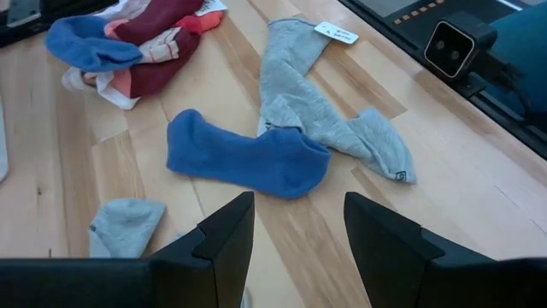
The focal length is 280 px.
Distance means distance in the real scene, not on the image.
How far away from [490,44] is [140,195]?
348mm

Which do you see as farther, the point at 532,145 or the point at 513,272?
the point at 532,145

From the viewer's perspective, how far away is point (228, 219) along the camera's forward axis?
7.8 cm

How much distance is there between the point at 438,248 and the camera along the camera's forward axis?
0.205ft

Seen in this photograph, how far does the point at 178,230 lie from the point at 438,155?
241mm

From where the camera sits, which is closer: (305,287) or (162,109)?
(305,287)

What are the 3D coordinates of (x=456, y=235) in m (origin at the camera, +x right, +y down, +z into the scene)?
(0.138, 0.061, 0.210)

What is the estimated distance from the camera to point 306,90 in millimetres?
274

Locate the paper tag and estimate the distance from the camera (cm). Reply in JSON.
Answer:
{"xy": [336, 33], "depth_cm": 33.3}

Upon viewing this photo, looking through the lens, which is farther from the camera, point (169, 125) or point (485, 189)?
point (169, 125)

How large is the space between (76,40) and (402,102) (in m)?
0.330

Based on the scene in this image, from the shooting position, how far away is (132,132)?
1.013 feet

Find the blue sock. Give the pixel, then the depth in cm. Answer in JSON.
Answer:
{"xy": [244, 158], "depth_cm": 25.0}

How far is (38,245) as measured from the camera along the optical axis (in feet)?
0.828

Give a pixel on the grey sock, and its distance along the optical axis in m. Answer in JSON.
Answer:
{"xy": [320, 111], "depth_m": 0.268}

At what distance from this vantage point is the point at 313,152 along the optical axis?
0.225 meters

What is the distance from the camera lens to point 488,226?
21.0 cm

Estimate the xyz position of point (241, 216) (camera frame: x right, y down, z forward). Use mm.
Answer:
(-10, 17, 81)

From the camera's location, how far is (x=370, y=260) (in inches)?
3.25

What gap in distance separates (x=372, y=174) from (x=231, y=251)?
0.657ft
